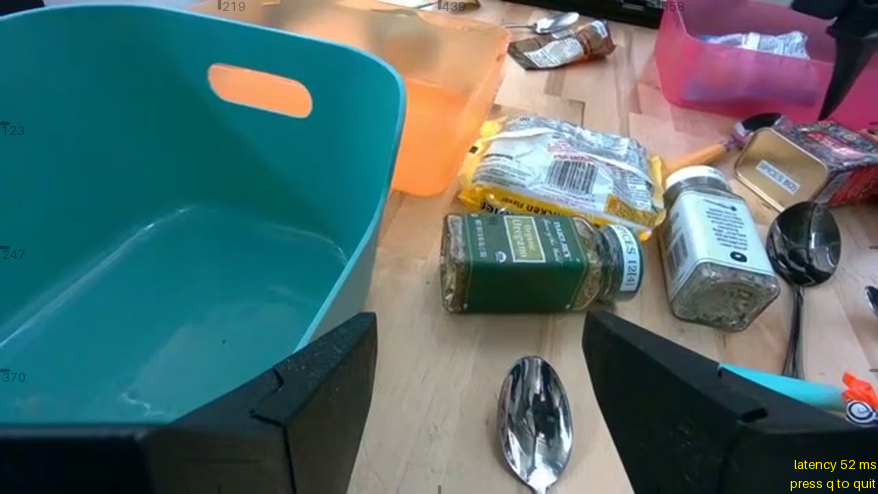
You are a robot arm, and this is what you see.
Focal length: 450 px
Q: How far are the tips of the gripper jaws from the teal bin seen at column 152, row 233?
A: 25.1 centimetres in a straight line.
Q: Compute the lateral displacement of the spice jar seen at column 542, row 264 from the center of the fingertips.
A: For the spice jar seen at column 542, row 264: 4.1 centimetres to the right.
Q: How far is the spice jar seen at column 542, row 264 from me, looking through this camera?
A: Roughly 22.9 centimetres from the viewpoint.
